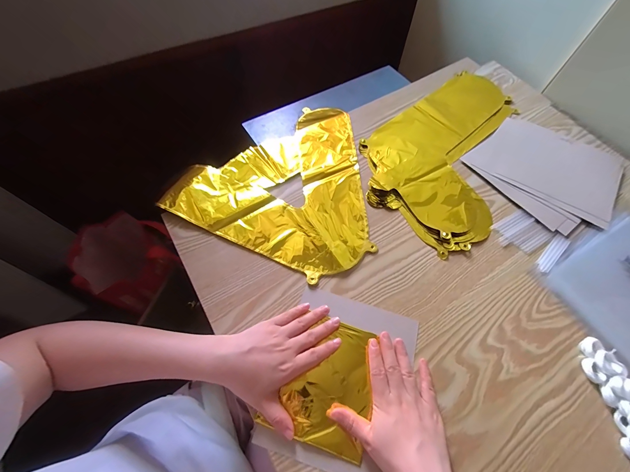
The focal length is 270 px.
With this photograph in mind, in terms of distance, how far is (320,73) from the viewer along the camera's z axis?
1.07 metres

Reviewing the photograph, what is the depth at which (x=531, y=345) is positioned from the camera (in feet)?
1.21

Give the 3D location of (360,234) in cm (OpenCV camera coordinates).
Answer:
(7.2, -0.2, 43.8)

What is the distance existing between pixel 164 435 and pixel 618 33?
3.227 ft

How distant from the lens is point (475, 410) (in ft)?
1.09

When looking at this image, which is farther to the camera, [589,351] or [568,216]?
[568,216]

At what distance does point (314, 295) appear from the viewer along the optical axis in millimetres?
392

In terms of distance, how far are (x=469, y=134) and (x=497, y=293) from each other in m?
0.33

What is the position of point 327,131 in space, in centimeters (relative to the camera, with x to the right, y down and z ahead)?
(2.5, -20.7, 54.6)

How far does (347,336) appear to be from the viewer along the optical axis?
37.2cm

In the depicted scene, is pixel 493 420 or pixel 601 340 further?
pixel 601 340

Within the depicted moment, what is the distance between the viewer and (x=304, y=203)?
0.46m

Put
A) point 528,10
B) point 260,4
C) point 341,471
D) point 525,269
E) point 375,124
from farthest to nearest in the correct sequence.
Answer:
point 260,4 → point 528,10 → point 375,124 → point 525,269 → point 341,471

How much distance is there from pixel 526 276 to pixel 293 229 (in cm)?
36.2

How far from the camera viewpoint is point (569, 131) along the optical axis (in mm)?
565

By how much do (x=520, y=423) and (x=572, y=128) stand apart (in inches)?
23.02

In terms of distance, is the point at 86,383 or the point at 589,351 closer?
the point at 86,383

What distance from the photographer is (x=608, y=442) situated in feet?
1.06

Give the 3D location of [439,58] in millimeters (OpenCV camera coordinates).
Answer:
(413, -588, 910)

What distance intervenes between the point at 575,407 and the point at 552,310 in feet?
0.39

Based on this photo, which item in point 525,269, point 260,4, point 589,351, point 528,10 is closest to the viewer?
point 589,351

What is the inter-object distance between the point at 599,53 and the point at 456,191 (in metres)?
0.39

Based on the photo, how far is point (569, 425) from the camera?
32.9 cm
